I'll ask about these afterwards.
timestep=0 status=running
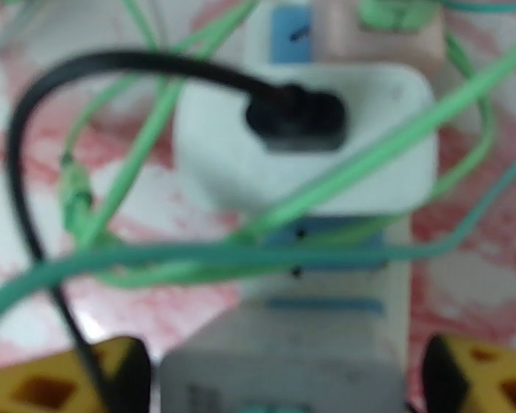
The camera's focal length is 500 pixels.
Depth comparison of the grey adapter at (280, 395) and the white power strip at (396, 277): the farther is the white power strip.
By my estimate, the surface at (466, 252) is 16.0 centimetres from the camera.
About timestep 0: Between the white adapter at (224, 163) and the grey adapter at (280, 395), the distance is 4.6 centimetres.
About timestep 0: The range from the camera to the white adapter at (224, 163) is 8.6 centimetres.
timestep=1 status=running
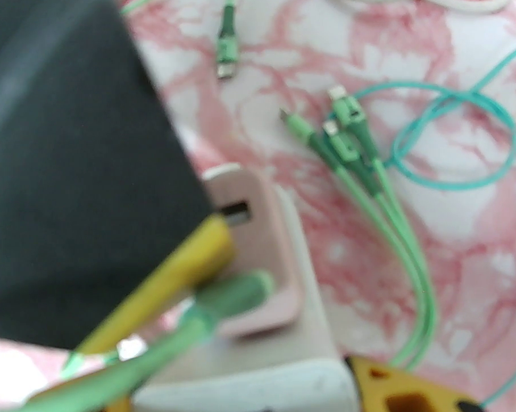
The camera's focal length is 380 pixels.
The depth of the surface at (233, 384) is 6.5 centimetres.
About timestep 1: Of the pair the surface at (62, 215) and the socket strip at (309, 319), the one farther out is the socket strip at (309, 319).
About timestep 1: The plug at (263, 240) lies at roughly 8.6 centimetres from the camera.
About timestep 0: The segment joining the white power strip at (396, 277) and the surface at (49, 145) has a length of 14.3 centimetres.
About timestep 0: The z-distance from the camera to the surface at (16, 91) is 19.4 centimetres.
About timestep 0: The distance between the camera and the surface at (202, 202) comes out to 8.8 centimetres.
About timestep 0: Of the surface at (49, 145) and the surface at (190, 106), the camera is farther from the surface at (49, 145).
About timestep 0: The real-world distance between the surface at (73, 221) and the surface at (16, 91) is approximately 10.1 centimetres.
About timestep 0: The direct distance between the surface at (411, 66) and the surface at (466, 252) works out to 9.1 centimetres.
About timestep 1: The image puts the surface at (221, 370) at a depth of 7.0 centimetres.
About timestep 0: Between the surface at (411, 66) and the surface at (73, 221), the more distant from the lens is the surface at (73, 221).
